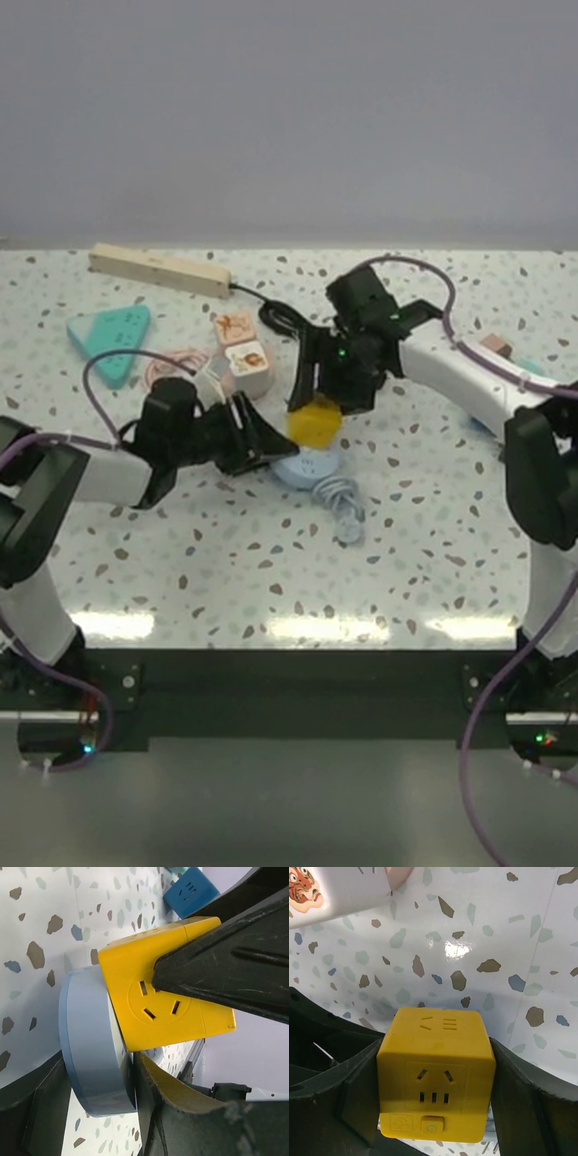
the pale blue round plug at [85, 1029] fingertip range = 4cm
